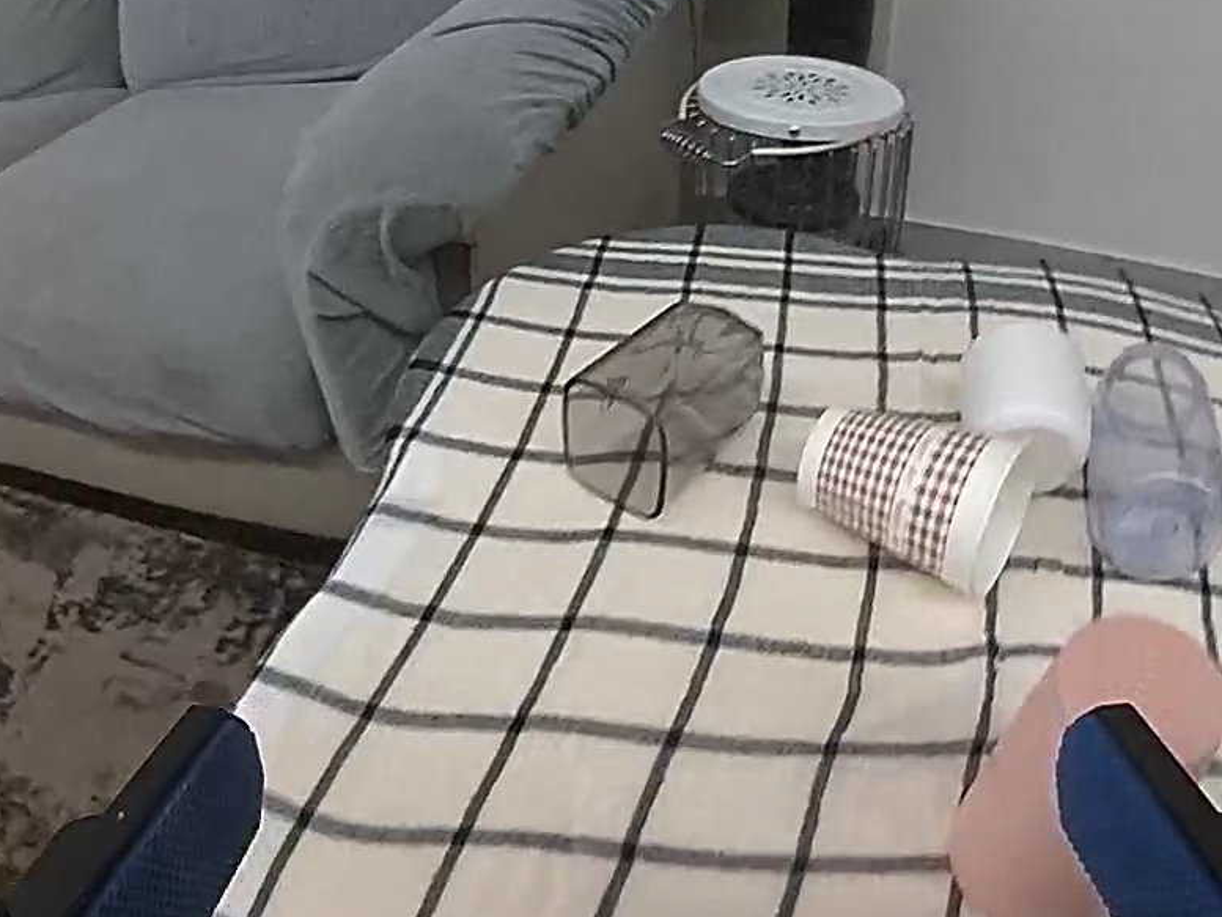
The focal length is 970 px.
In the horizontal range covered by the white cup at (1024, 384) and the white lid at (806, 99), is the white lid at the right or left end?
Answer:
left
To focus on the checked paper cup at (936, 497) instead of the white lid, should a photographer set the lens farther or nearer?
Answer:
nearer
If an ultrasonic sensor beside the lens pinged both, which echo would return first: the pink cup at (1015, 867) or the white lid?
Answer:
the pink cup
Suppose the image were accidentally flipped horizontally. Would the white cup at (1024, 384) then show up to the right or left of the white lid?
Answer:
left
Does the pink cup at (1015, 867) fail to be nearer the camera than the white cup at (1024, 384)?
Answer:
no
